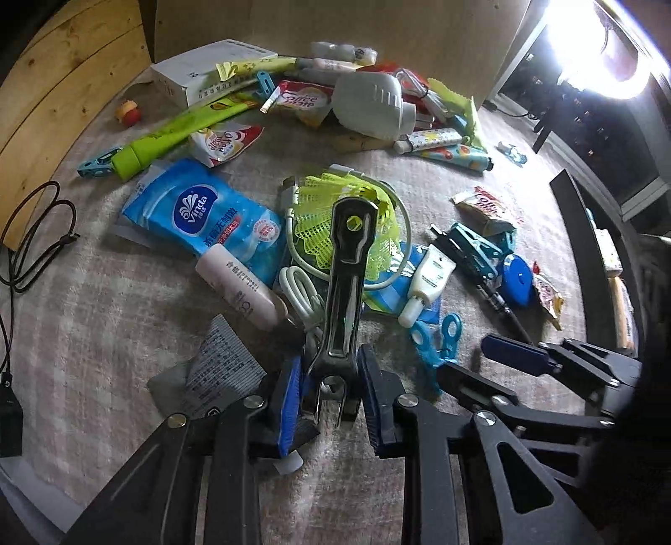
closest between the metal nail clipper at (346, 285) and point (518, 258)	The metal nail clipper at (346, 285).
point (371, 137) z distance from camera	8 in.
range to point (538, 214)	10 in.
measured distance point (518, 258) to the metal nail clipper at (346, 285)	7 in.
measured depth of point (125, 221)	5 in.
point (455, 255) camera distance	7 in.
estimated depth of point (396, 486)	5 in.
